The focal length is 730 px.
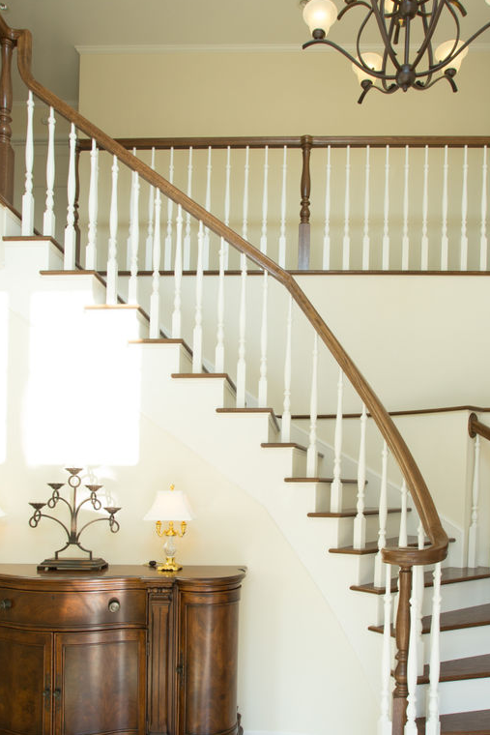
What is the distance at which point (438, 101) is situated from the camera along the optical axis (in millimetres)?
6618

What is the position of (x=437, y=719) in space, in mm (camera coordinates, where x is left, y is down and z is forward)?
(-771, 1408, 2844)

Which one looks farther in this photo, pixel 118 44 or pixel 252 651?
pixel 118 44

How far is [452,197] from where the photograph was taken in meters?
6.38

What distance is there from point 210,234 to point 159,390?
2.53 m

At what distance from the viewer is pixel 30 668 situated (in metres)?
3.31

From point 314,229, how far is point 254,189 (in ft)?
2.08

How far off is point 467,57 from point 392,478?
4037mm

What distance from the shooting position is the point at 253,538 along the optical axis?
12.7ft

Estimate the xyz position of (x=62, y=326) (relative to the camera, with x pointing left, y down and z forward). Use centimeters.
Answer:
(100, -22, 404)

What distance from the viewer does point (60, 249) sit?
431cm

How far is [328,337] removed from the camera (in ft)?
12.2

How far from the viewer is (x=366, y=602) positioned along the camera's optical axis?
138 inches

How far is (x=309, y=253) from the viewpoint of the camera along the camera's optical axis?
5.60 m

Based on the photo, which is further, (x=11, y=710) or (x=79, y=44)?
(x=79, y=44)

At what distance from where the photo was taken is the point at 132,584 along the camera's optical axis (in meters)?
3.40

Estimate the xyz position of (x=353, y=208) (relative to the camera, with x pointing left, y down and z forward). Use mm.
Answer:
(-945, -1382, 6442)

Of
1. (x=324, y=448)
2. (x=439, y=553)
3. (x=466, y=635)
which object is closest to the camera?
(x=439, y=553)

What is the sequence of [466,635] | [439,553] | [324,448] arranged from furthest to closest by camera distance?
[324,448]
[466,635]
[439,553]

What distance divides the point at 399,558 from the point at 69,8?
5614 mm

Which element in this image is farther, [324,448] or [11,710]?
[324,448]

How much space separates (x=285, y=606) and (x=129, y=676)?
895 millimetres

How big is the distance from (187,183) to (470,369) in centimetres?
308
